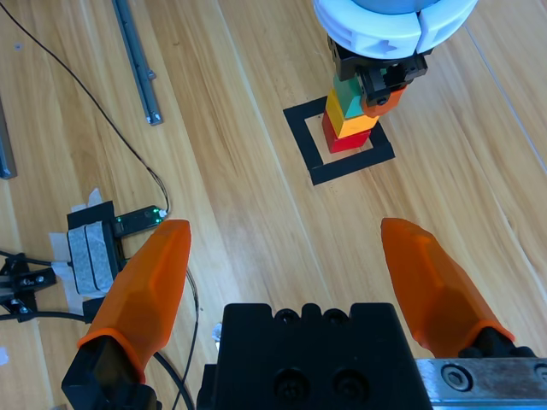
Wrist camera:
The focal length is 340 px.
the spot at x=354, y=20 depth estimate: 16.4 centimeters
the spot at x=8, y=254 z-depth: 37.5 centimeters
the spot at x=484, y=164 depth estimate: 38.5 centimeters
